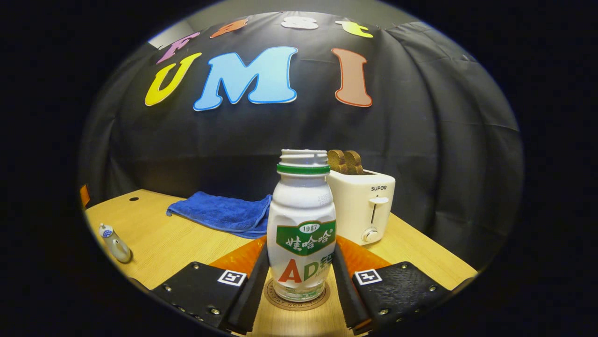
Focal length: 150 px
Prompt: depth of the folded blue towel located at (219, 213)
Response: 0.35 m

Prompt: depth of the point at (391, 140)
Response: 0.46 m

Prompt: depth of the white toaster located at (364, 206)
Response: 0.23 m

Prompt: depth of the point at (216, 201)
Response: 0.42 m

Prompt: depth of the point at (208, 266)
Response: 0.06 m

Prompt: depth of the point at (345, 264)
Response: 0.08 m

